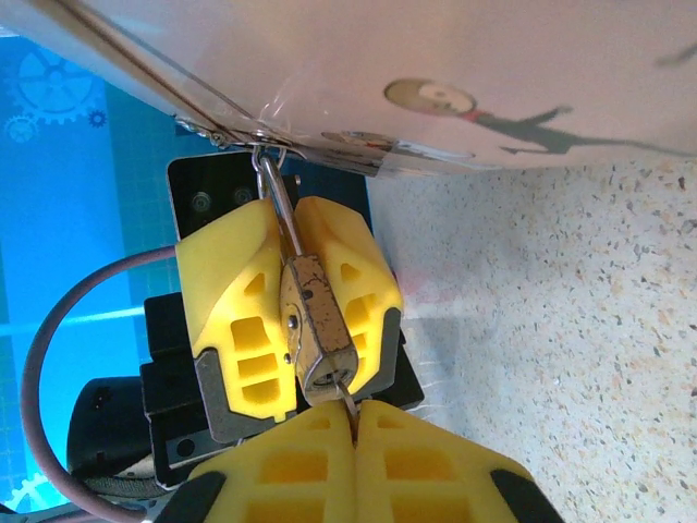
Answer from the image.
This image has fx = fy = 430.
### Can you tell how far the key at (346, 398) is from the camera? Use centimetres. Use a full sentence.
The distance from the camera to the key at (346, 398) is 9.0 cm.

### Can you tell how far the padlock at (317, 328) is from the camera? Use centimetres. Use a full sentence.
The distance from the camera to the padlock at (317, 328) is 8.9 cm.

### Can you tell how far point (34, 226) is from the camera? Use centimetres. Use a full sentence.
The distance from the camera to point (34, 226) is 68.5 cm.

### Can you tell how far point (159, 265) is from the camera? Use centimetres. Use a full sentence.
The distance from the camera to point (159, 265) is 70.0 cm.

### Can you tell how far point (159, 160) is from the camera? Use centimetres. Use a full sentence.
The distance from the camera to point (159, 160) is 71.2 cm.

